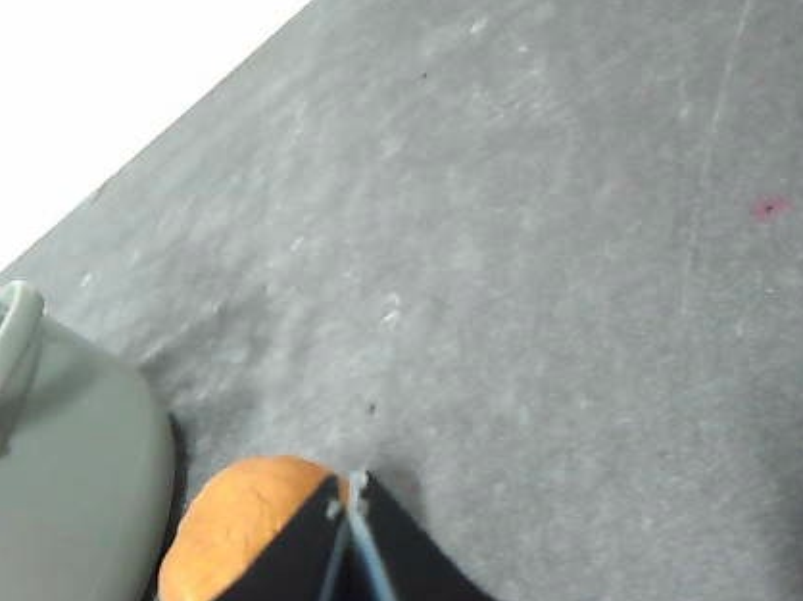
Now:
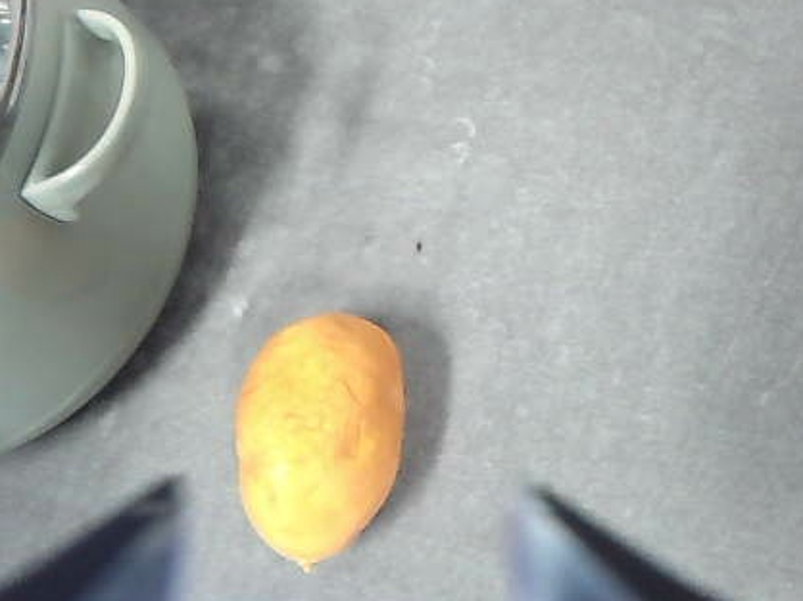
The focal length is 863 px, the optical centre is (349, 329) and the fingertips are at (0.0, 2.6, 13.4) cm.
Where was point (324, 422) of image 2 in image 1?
[231, 533]
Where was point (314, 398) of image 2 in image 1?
[220, 517]
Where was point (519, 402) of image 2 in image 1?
[495, 482]
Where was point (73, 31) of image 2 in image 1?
out of view
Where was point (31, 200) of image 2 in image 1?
out of view
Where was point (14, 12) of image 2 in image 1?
out of view
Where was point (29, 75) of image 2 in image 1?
out of view
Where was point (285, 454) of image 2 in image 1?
[190, 583]
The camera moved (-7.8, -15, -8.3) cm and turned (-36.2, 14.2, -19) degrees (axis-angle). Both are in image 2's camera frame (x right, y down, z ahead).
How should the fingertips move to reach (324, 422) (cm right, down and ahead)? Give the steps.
In image 1: (231, 533)
Lens distortion: small
Corrected for the turn = (231, 533) rotated by (36.2, -14.2, 19) degrees = (9, -136)
Shift in y = -136 - 422 = -558 px
Pixels from centre = -136 - 329 = -465 px
Depth = (focal length * move down - pixels from centre * move ahead) / shift = (863 * (-15) - (-465) * (-8.3)) / (-558) = (-12945 - 3859.5) / (-558) = -16804.5 / (-558) = 30.1 cm
Right of the camera = (x - centre x) * depth / focal length = (324 - 349) * 30.1 / 863 = -0.9 cm
Down from the camera = (y - centre y) * depth / focal length = (422 - 329) * 30.1 / 863 = 3.2 cm
From the fingertips = (right, down, depth) - fingertips = (-0.9, 3.2, 30.1) - (0.0, 2.6, 13.4) = (-0.9, 0.6, 16.7) cm
If I closed now, would that point be between the fingertips? no
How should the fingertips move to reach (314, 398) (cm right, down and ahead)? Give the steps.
In image 1: (220, 517)
Lens distortion: small
Corrected for the turn = (220, 517) rotated by (36.2, -14.2, 19) degrees = (-1, -161)
Shift in y = -161 - 398 = -559 px
Pixels from centre = -161 - 329 = -490 px
Depth = (focal length * move down - pixels from centre * move ahead) / shift = (863 * (-15) - (-490) * (-8.3)) / (-559) = (-12945 - 4067) / (-559) = -17012 / (-559) = 30.4 cm
Right of the camera = (x - centre x) * depth / focal length = (314 - 349) * 30.4 / 863 = -1.2 cm
Down from the camera = (y - centre y) * depth / focal length = (398 - 329) * 30.4 / 863 = 2.4 cm
From the fingertips = (right, down, depth) - fingertips = (-1.2, 2.4, 30.4) - (0.0, 2.6, 13.4) = (-1.2, -0.2, 17.0) cm
If I closed now, would that point be between the fingertips? no
